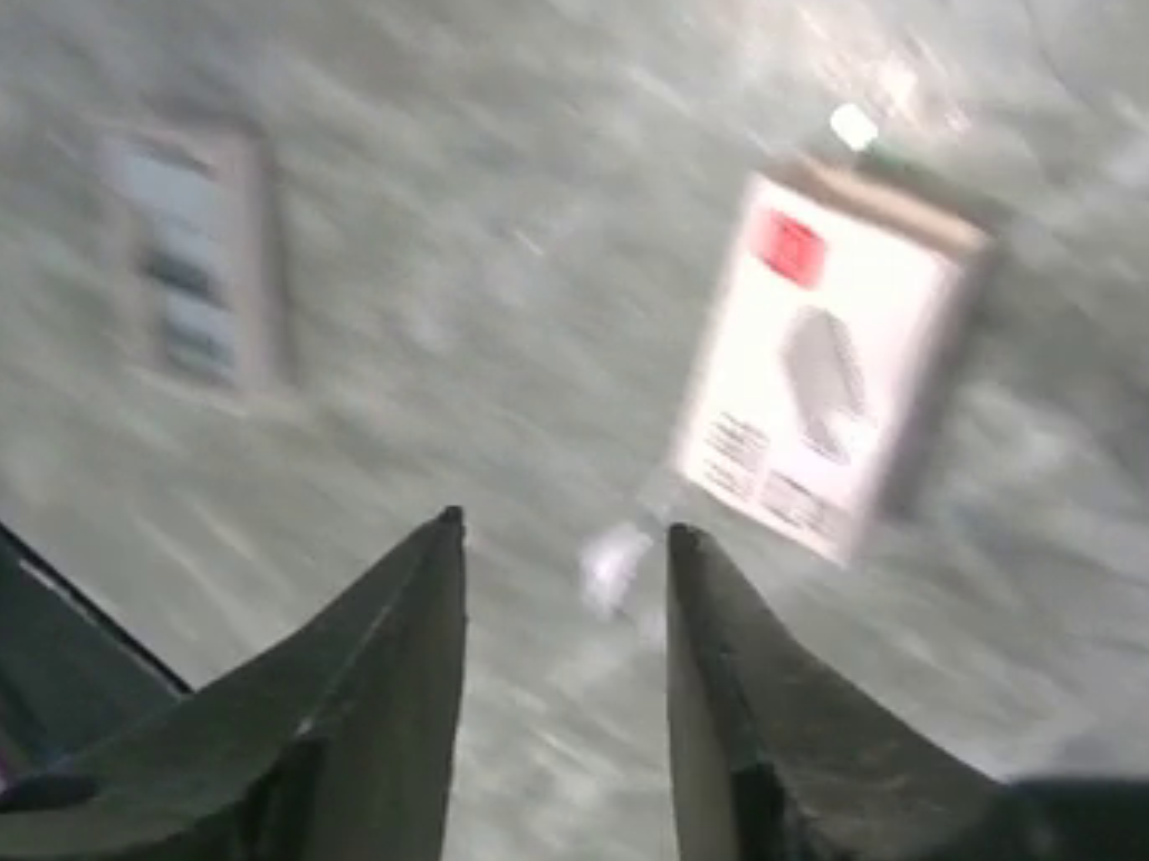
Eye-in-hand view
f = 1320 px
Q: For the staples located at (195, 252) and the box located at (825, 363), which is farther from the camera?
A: The staples.
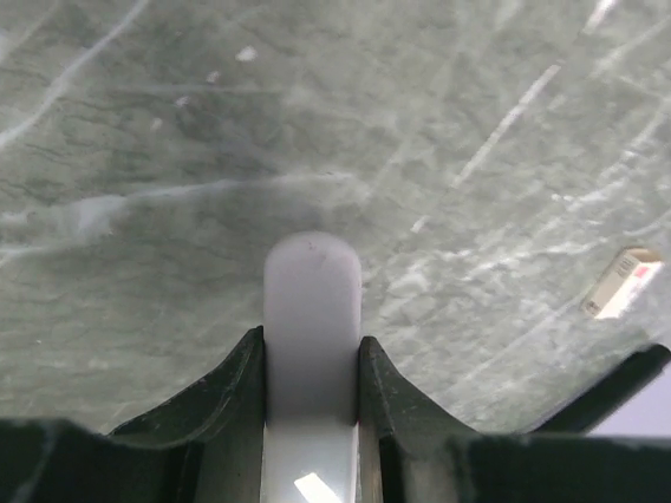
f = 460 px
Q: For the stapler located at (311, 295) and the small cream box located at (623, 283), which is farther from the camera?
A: The small cream box.
